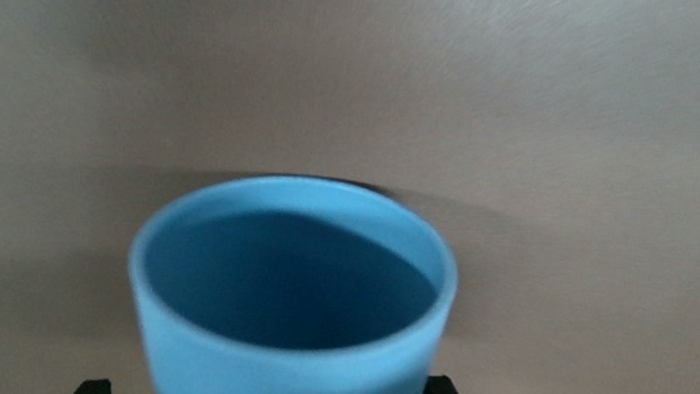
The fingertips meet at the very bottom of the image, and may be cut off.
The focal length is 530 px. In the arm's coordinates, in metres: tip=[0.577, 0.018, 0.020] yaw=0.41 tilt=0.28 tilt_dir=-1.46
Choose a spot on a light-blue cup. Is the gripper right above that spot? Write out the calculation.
Light-blue cup: pixel (295, 295)
Spot straight below the gripper: (268, 386)
Error right in the image ≈ 0.007 m
Error up in the image ≈ 0.021 m
Image right, in the arm's axes = (cos(yaw), sin(yaw)) = (cos(0.41), sin(0.41)) = (0.917, 0.399)
Image up, in the arm's axes = (-sin(yaw), cos(yaw)) = (-0.399, 0.917)
Move = error right · image right + error up · image up = 0.007 · (0.917, 0.399) + 0.021 · (-0.399, 0.917) = (-0.002, 0.022) m
Goal = tip + move = (0.577, 0.018) + (-0.002, 0.022) = (0.575, 0.040) m
Distance to move = √((-0.002)² + 0.022²) = 0.022 m
Lined up (within 0.02 m)? 0.022 ≥ 0.02, so no
